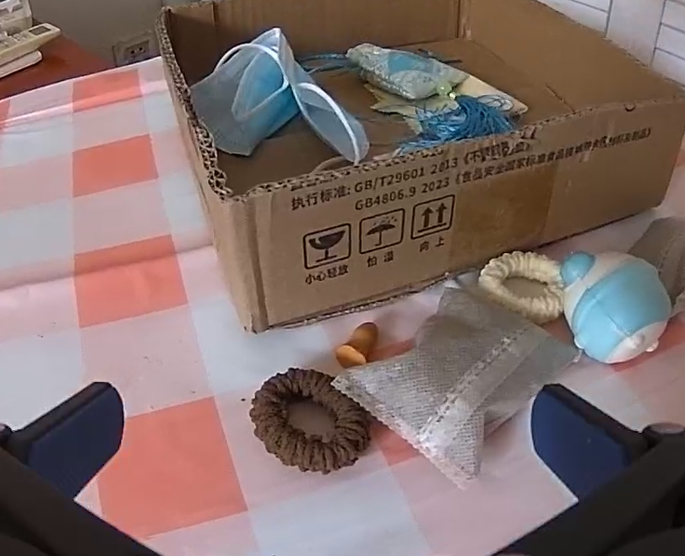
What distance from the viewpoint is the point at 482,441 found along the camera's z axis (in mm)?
218

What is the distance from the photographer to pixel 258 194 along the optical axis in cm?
22.1

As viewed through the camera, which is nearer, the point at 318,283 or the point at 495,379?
the point at 495,379

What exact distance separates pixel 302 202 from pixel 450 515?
12.6 cm

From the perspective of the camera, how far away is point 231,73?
1.087 feet

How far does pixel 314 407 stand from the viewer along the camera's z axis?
242 millimetres

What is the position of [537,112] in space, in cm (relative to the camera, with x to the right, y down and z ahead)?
(12.5, -10.4, 38.0)

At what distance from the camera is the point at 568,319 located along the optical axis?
10.05 inches

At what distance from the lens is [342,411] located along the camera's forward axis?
0.232m

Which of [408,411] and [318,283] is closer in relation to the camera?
[408,411]

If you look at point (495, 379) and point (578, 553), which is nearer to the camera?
point (578, 553)

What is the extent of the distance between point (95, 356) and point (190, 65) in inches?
9.37

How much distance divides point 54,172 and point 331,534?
0.286 m

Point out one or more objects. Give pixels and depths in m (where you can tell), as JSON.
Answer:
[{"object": "cream scrunchie", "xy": [520, 284], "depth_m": 0.295}, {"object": "blue tassel", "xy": [403, 73], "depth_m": 0.376}, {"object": "cardboard box", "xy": [504, 196], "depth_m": 0.271}, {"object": "brown scrunchie", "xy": [309, 420], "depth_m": 0.238}, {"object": "grey mesh pouch", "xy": [453, 373]}, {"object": "pink checked tablecloth", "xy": [38, 213], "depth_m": 0.336}]

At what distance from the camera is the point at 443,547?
0.669ft

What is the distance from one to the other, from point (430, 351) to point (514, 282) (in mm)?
82

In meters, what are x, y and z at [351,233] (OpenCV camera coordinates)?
(0.004, -0.018, 0.250)

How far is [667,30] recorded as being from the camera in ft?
1.533
